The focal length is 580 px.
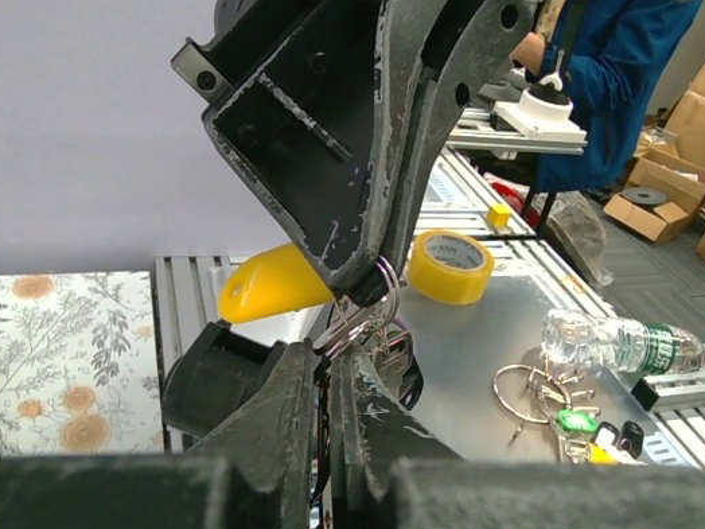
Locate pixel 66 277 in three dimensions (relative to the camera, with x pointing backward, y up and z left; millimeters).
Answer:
(-641, -15, 322)

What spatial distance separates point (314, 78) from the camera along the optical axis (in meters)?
0.175

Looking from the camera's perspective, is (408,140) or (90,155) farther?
(90,155)

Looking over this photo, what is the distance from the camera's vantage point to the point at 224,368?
38.1cm

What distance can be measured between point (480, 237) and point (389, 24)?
0.771 metres

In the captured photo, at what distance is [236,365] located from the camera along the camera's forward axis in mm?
385

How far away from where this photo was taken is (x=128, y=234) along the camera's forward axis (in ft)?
2.208

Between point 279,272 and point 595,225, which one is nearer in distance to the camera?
point 279,272

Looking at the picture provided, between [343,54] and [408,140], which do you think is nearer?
[408,140]

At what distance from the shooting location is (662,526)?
31 mm

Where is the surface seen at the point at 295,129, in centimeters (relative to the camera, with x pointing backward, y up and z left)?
(-16.9, 3.9, 1.7)

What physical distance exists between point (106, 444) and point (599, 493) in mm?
518

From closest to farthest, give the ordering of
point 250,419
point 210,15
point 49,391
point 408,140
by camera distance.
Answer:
1. point 250,419
2. point 408,140
3. point 49,391
4. point 210,15

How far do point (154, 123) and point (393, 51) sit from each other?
1.705ft

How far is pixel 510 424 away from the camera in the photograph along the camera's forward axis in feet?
1.929

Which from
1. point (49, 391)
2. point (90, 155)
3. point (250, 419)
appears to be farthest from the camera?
point (90, 155)

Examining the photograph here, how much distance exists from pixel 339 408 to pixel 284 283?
0.063m

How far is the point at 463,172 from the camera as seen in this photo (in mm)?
1091

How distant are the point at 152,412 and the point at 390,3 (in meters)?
0.457

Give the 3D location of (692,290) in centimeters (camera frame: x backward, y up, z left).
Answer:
(-261.6, -11.6, -152.7)

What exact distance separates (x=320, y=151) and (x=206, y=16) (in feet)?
1.583

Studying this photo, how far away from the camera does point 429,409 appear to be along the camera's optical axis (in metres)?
0.583

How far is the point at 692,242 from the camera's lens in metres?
3.036
